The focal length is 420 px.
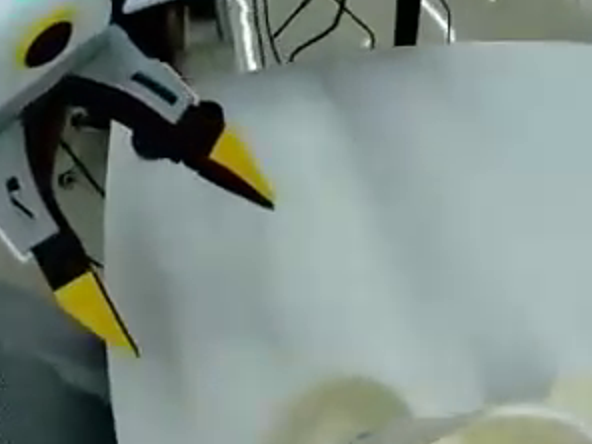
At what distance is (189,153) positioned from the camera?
0.210 metres

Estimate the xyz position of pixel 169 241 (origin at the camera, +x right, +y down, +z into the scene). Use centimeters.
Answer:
(-11.0, 1.5, 35.2)

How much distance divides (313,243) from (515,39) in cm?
189.1

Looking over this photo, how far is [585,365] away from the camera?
0.853ft

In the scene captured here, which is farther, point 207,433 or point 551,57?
point 551,57

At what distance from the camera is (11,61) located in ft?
0.383

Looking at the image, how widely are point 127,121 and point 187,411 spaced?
7.86 inches

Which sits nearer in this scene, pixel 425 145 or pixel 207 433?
pixel 207 433

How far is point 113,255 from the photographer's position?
350mm

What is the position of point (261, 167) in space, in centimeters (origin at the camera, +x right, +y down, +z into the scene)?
(-3.3, -5.1, 38.7)

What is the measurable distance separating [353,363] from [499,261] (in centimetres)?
14.9

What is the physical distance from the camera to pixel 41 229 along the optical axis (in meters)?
0.166

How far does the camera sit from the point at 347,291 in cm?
31.3

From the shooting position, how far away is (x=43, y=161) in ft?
0.597

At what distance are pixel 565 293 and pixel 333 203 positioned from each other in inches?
8.44

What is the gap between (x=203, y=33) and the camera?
68.46 inches

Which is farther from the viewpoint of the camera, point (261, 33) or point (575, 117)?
point (261, 33)

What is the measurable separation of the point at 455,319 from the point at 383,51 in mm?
342

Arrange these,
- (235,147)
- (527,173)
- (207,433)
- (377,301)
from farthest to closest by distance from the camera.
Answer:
1. (527,173)
2. (377,301)
3. (207,433)
4. (235,147)

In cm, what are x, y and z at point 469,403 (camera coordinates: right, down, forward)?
(12.2, 12.6, 25.8)

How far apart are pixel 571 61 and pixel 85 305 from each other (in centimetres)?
63.1

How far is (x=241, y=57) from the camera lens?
1.616 meters

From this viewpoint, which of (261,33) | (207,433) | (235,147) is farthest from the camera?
(261,33)
